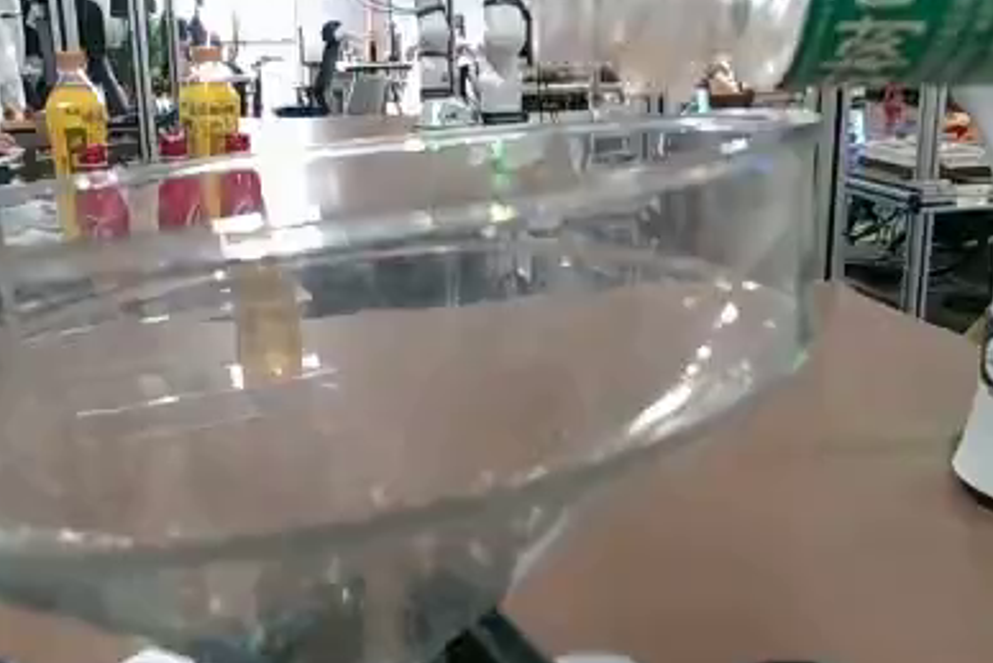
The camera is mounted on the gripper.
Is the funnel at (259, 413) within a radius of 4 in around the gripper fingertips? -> Yep
